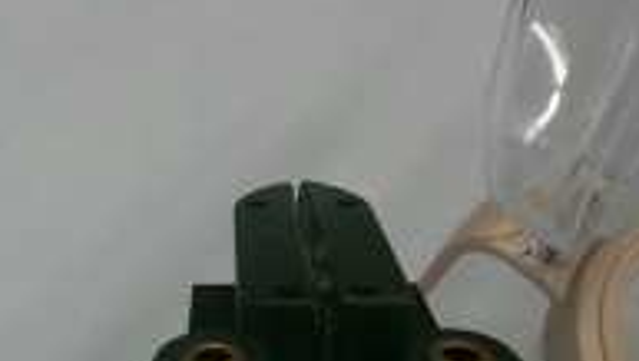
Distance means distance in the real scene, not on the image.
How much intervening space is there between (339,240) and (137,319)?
14.8cm

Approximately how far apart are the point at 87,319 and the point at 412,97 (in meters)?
0.17

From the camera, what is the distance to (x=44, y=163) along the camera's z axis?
262 mm

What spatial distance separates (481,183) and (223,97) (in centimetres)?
11.1

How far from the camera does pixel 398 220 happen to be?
278mm

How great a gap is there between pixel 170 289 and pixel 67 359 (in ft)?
0.14

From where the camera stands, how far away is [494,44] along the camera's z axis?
1.169 feet

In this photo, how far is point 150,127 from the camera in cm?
28.3

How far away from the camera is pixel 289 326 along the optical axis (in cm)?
8.5

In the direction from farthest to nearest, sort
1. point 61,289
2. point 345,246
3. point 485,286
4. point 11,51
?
point 11,51, point 485,286, point 61,289, point 345,246

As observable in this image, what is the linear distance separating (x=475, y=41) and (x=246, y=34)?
108 mm

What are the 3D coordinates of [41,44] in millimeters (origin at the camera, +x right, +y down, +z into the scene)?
(-118, -57, 301)

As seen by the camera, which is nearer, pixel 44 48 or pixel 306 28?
pixel 44 48

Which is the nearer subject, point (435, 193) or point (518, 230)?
point (518, 230)

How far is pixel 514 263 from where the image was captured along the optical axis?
6.42 inches

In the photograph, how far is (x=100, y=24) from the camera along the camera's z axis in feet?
1.03

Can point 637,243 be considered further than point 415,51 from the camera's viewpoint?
No

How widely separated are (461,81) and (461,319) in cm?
12.3

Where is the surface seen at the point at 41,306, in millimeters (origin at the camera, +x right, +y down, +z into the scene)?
(-92, 41, 226)

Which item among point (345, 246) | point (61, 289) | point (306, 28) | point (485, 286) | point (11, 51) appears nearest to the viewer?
point (345, 246)

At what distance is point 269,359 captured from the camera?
0.248 ft

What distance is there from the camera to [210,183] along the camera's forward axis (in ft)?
0.89

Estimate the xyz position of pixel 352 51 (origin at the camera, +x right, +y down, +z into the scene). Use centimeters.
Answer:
(1.4, -5.7, 33.5)
